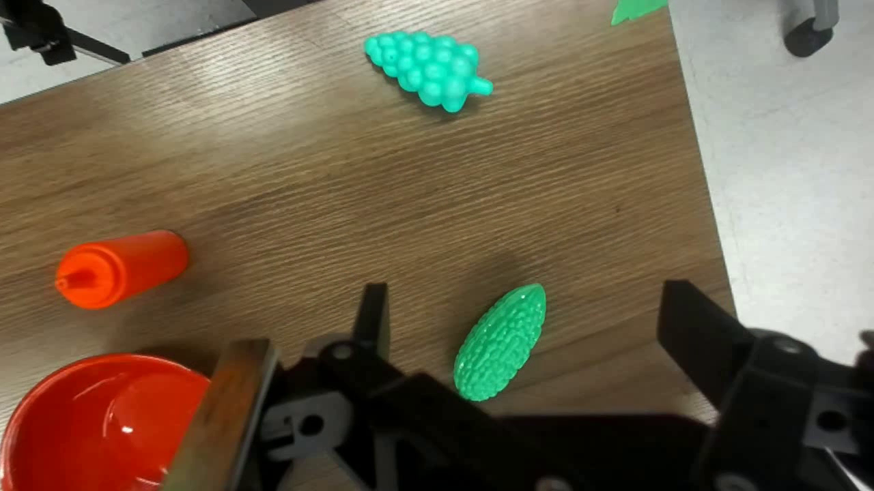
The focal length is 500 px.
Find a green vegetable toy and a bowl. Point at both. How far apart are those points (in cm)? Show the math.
Green vegetable toy: pixel (432, 63), depth ~ 32.0 cm
Bowl: pixel (101, 418), depth ~ 35.1 cm
Difference across the image ~ 33.2 cm
Depth difference = 35.1 - 32.0 = 3.1 cm
Distance = sqrt(difference across the image**2 + depth difference**2) = sqrt(33.2**2 + 3.1**2) = 33.3 cm
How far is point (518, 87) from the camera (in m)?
0.345
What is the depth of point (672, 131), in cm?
35.8
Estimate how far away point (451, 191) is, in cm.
35.3
